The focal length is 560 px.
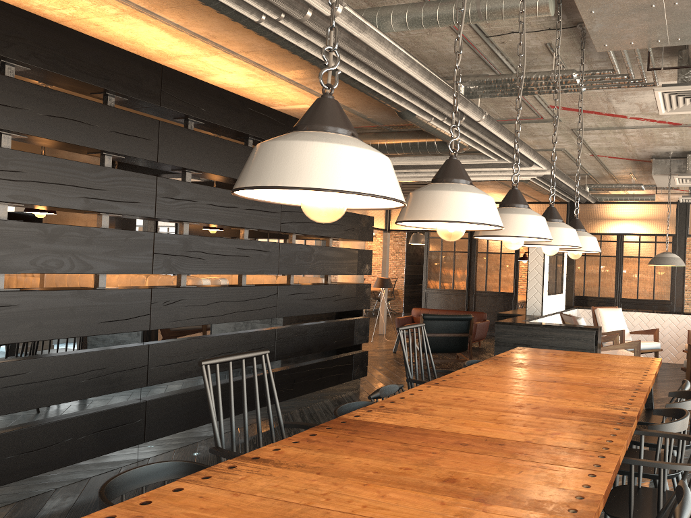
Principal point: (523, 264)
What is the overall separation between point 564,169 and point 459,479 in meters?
7.92

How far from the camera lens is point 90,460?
3559 millimetres

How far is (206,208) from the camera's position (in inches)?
168

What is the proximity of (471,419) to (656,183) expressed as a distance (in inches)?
278

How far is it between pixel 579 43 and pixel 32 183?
11.5ft

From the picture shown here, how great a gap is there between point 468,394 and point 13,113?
2.91 m

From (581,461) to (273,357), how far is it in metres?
3.96

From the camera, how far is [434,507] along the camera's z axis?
4.81 feet

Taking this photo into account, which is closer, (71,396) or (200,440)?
(71,396)

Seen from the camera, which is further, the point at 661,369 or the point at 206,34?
the point at 661,369

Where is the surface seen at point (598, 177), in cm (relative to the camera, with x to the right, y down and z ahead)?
(132, -153, 989)

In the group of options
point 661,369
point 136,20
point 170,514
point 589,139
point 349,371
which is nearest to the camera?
point 170,514

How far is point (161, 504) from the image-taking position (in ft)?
4.69

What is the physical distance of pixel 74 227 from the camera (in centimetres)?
337

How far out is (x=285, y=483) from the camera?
5.20 ft

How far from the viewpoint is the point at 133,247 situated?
12.2ft

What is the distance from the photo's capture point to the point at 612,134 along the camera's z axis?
6782mm

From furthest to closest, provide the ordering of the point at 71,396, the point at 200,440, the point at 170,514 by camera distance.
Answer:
the point at 200,440
the point at 71,396
the point at 170,514

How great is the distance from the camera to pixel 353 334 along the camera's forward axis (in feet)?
20.2

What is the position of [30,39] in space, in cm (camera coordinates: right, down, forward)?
(-274, -125, 311)

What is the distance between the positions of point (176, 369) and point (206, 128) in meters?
1.89

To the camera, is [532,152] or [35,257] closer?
[35,257]

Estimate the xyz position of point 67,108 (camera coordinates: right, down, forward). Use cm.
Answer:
(-269, -92, 331)
